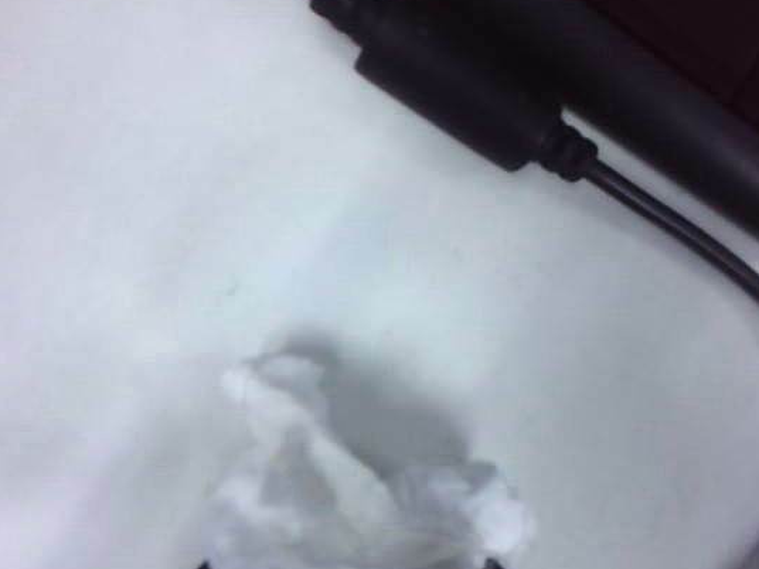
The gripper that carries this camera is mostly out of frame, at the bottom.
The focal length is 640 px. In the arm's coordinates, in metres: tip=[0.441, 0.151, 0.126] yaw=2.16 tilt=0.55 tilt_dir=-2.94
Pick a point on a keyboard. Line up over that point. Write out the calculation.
Keyboard: pixel (724, 78)
Going straight down, the gripper lands at: (341, 525)
Gap right in the picture ≈ 0.065 m
Gap up in the picture ≈ 0.079 m
Picture right, in the arm's axes = (cos(yaw), sin(yaw)) = (cos(2.16), sin(2.16)) = (-0.556, 0.831)
Picture up, in the arm's axes = (-sin(yaw), cos(yaw)) = (-0.831, -0.556)
Move = gap right · picture right + gap up · picture up = 0.065 · (-0.556, 0.831) + 0.079 · (-0.831, -0.556) = (-0.102, 0.010) m
Goal = tip + move = (0.441, 0.151) + (-0.102, 0.010) = (0.339, 0.161) m
Distance to move = √((-0.102)² + 0.010²) = 0.102 m
Already lined up (within 0.02 m)? 0.102 ≥ 0.02, so no
